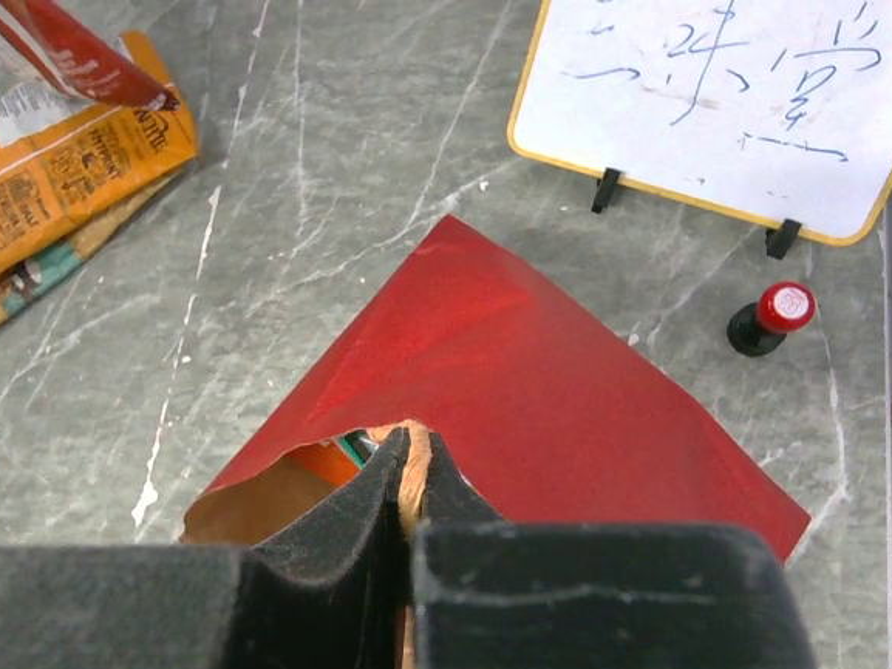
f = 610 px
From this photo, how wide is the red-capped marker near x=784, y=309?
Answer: 3.1 centimeters.
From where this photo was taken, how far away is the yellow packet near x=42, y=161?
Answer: 56.7 centimeters.
